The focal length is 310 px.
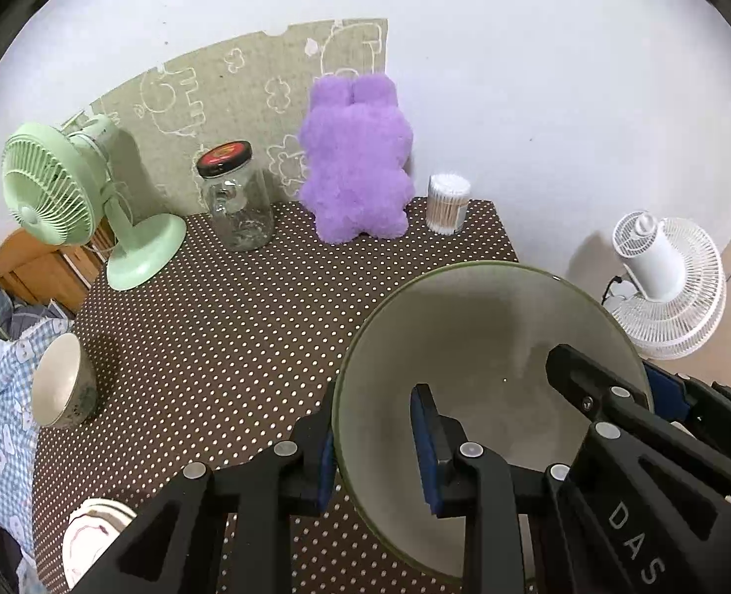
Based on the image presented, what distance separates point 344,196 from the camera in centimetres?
34.3

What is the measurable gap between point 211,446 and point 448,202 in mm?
383

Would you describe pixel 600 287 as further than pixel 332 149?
Yes

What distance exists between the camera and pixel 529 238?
533mm

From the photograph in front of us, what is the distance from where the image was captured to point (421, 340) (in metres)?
0.122

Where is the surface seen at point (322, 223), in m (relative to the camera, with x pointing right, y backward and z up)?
(-0.055, -0.373, 0.093)

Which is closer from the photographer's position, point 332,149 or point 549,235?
point 332,149

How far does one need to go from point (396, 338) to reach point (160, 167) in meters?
0.518

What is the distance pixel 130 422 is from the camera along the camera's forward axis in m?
0.246

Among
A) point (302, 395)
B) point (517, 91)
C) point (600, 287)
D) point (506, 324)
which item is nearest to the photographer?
point (506, 324)

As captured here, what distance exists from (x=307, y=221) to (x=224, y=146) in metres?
0.166

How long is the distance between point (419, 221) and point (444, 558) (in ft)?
1.334

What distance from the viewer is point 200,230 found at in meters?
0.444

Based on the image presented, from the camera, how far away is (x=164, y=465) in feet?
0.724

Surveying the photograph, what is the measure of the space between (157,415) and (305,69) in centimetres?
45.1

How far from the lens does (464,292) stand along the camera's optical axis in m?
0.123

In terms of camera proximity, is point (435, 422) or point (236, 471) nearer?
point (236, 471)

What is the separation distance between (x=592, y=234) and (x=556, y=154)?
23.7 cm

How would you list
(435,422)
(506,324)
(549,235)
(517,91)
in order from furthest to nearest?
(549,235), (517,91), (506,324), (435,422)

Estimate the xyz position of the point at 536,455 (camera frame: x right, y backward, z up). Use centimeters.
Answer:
(9.1, -12.7, -8.3)

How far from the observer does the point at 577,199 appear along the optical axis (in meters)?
0.447

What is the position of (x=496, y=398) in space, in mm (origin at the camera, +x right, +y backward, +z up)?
(68, -140, -52)

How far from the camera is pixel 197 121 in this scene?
0.349 meters
